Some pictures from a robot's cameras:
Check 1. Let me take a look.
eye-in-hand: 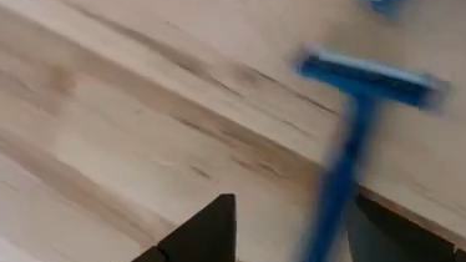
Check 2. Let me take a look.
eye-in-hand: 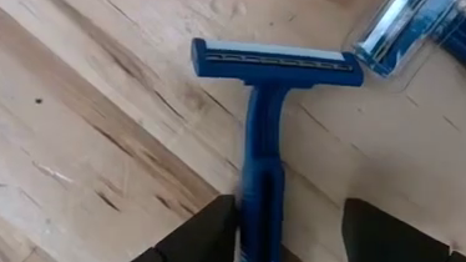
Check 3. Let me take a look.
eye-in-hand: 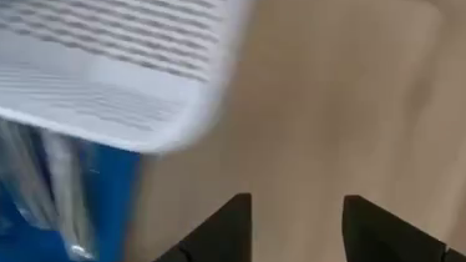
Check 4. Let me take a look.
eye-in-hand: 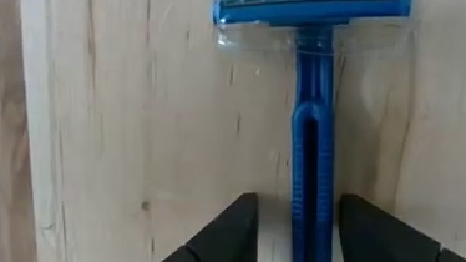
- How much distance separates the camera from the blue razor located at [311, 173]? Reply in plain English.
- Somewhere near 88mm.
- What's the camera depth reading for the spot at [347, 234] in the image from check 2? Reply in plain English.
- The camera is 90mm from the spot at [347, 234] in the image from check 2.
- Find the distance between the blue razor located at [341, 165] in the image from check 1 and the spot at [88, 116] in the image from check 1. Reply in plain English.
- Around 89mm.
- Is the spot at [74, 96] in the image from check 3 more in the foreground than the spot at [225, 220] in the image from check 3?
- nope
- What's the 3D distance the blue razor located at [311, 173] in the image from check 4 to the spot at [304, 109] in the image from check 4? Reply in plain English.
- It comes to 14mm.
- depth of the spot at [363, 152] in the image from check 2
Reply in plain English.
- Maybe 89mm.
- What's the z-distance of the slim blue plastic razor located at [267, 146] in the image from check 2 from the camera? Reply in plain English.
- Estimated at 88mm.
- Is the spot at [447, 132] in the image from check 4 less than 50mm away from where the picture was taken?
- nope
